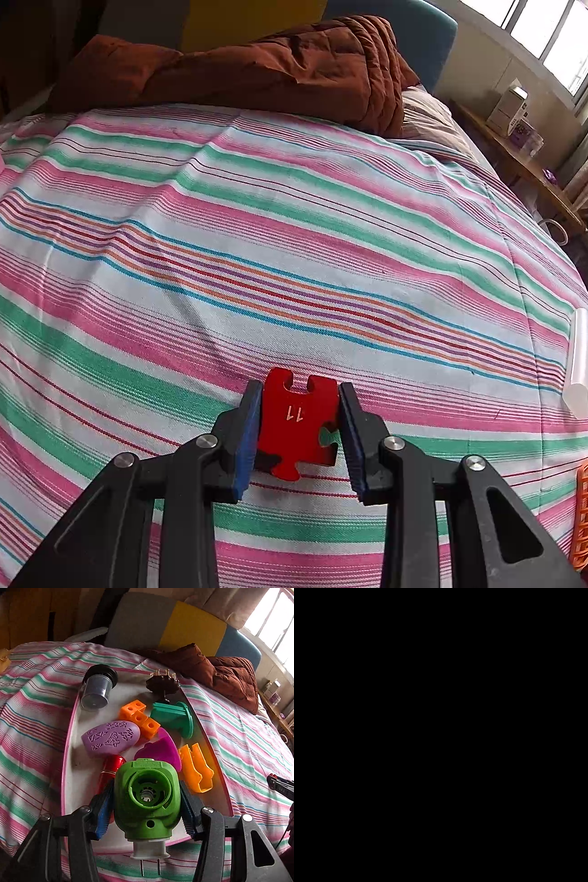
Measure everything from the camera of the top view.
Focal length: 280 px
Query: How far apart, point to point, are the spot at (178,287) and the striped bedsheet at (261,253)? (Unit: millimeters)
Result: Somewhere around 51 mm.
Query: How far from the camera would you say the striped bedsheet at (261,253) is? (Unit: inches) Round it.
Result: Roughly 6 in.
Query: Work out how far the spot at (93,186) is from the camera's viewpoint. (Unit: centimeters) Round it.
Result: Close to 16 cm.
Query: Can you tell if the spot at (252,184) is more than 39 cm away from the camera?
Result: no
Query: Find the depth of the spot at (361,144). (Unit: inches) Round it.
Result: Estimated at 10 in.
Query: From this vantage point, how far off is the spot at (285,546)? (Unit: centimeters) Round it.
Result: I'd say 8 cm.
